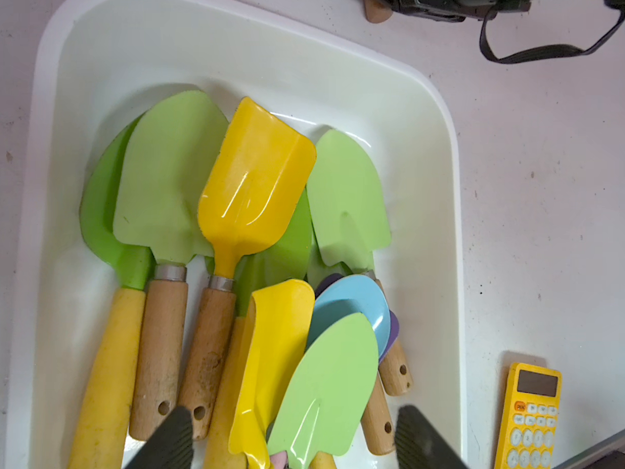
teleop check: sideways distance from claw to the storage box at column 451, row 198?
Right by 4.4 inches
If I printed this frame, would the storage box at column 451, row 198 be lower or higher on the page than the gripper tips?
Higher
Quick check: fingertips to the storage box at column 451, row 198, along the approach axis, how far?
6.4 inches
